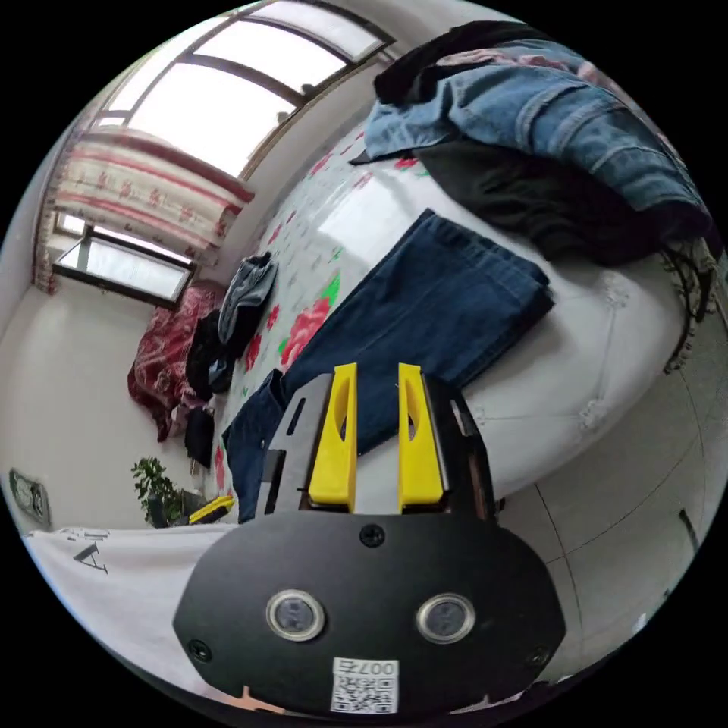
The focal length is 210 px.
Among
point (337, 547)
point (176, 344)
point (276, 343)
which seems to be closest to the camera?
point (337, 547)

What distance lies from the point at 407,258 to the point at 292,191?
1.92m

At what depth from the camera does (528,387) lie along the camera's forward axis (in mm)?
185

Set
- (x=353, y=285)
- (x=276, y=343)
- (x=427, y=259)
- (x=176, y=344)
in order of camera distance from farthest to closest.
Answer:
1. (x=176, y=344)
2. (x=276, y=343)
3. (x=353, y=285)
4. (x=427, y=259)

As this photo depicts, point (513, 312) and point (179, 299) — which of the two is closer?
point (513, 312)

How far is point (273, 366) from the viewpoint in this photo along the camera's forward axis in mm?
609

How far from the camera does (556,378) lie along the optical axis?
16.6 centimetres

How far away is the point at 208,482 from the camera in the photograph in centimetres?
107.4

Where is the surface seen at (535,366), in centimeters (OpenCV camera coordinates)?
(17.7, -0.6, 18.4)

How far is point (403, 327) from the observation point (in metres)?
0.29

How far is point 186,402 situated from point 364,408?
1633mm

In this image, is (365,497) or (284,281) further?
(284,281)

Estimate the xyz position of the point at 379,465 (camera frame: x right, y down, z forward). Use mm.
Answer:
(18, 130, 282)

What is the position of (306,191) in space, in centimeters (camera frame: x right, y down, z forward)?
(-37.9, -114.4, 104.1)

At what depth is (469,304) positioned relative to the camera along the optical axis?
22.3 cm

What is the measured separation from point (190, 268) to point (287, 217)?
58.48 inches

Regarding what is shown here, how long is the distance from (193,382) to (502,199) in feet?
4.57

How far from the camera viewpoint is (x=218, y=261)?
1.72 m

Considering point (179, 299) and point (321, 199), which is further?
point (179, 299)

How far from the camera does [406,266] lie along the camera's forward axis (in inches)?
11.69

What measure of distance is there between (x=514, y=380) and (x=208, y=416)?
60.15 inches

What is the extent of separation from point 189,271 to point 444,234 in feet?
8.70

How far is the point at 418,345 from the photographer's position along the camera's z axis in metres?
0.27
